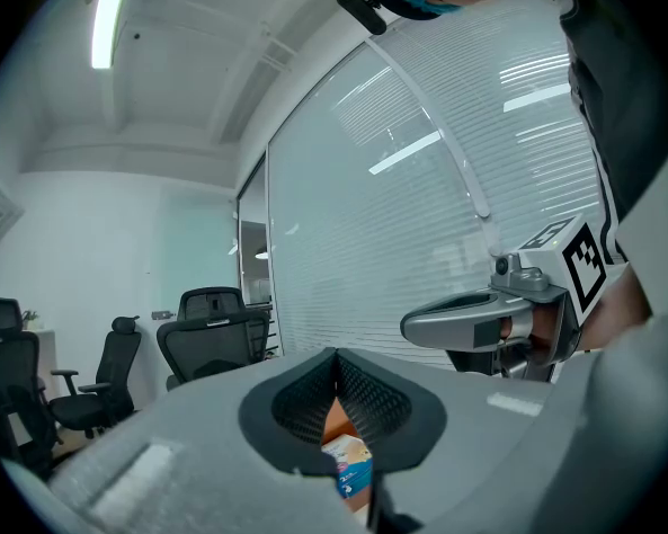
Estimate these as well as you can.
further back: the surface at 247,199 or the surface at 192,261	The surface at 247,199
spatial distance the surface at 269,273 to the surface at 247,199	1.48 meters
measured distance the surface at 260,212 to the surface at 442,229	2.04 meters
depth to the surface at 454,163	0.40 meters
